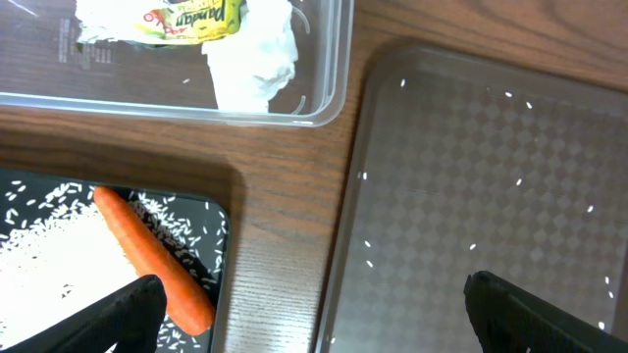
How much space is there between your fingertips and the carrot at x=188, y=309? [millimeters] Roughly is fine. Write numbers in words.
one hundred ninety-two millimetres
